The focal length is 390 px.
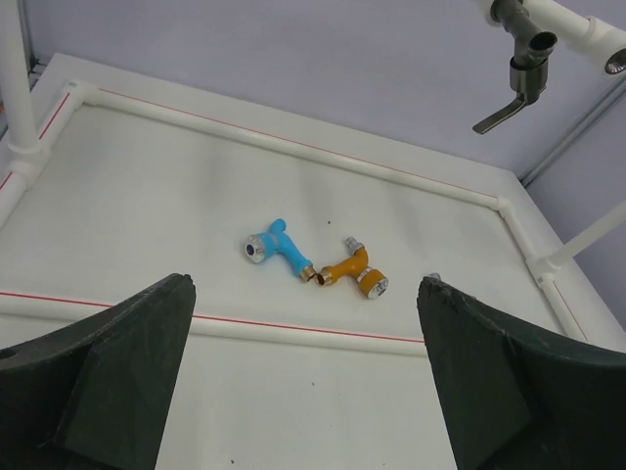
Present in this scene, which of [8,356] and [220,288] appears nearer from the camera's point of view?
[8,356]

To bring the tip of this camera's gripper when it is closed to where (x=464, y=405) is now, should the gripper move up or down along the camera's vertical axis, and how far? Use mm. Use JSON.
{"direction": "down", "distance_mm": 28}

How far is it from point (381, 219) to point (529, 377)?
0.633 m

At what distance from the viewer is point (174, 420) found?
372 mm

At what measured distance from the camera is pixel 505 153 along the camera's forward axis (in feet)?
3.340

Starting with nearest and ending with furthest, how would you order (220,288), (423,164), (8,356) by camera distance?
(8,356) → (220,288) → (423,164)

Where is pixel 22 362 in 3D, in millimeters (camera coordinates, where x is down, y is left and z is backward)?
(22, 51, -66)

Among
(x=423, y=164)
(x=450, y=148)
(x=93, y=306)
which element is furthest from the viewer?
(x=450, y=148)

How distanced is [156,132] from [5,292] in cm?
34.0

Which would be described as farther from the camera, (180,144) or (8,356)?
(180,144)

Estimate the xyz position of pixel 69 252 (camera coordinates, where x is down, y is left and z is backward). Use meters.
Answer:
(0.017, 0.283, -0.441)

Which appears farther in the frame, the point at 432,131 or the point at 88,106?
the point at 432,131

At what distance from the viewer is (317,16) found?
688 millimetres

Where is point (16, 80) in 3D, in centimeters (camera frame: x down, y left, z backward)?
(-16.2, 31.0, -39.5)

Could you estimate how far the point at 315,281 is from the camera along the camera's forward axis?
0.550m

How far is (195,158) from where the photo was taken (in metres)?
0.619

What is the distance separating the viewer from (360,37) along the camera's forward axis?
729 mm

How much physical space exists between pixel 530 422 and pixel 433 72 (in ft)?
2.808

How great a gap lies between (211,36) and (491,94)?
0.619 metres

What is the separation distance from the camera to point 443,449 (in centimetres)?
45.7

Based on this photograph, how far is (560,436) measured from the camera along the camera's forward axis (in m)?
0.066

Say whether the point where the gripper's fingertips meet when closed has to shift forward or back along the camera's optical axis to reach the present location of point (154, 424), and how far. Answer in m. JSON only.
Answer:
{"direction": "back", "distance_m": 0.038}

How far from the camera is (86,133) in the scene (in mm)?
569

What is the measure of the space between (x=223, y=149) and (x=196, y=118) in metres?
0.076

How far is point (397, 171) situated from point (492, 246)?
9.66 inches

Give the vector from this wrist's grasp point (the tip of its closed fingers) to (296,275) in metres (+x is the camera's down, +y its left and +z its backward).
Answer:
(0.036, 0.021, -0.394)

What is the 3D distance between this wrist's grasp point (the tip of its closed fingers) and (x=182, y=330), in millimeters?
48
